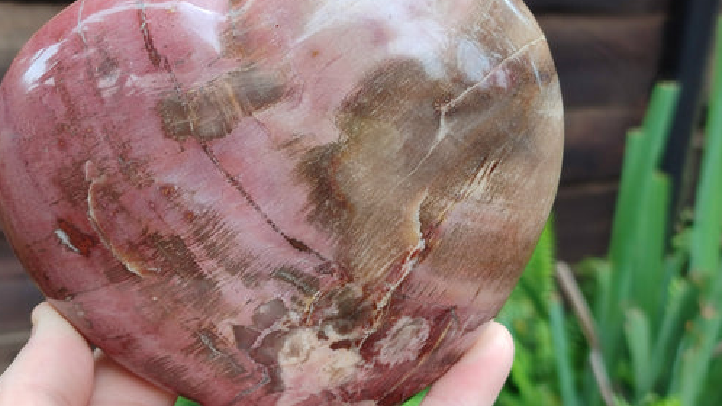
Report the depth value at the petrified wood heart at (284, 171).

Its depth is about 0.323 metres.

